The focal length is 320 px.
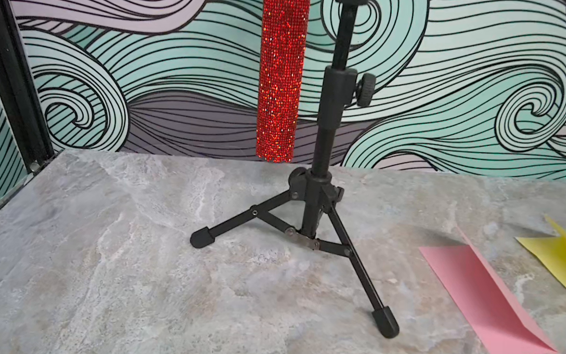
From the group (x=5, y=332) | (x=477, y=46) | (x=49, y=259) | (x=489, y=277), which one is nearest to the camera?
(x=5, y=332)

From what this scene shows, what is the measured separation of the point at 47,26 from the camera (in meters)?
0.427

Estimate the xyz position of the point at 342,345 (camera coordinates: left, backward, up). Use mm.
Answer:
(-46, -243, -124)

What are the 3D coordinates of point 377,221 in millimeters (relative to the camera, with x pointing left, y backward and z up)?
(-112, -387, -52)

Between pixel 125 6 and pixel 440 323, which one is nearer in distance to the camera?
pixel 440 323

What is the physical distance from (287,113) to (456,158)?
0.361 meters

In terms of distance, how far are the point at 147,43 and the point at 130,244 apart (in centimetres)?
26.5

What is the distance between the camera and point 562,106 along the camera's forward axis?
52.5 cm

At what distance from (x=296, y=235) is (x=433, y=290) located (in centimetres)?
13.7

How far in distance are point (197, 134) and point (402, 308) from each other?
36.8 cm

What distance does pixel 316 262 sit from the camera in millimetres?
316

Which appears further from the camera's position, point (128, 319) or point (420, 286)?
point (420, 286)

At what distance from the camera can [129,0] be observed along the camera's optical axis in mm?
425

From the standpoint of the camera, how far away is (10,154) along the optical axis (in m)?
0.440

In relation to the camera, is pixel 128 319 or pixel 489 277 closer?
pixel 128 319

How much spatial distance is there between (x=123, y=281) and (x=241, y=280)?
0.107 metres

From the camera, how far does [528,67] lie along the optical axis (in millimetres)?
500

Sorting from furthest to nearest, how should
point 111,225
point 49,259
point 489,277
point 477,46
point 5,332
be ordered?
1. point 477,46
2. point 111,225
3. point 489,277
4. point 49,259
5. point 5,332

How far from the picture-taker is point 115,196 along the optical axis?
0.388 metres

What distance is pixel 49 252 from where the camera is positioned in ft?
0.994

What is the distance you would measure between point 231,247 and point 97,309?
5.09 inches

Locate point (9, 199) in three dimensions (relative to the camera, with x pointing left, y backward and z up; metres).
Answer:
(0.314, -0.358, -0.025)

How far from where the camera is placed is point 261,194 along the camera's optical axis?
0.417 meters
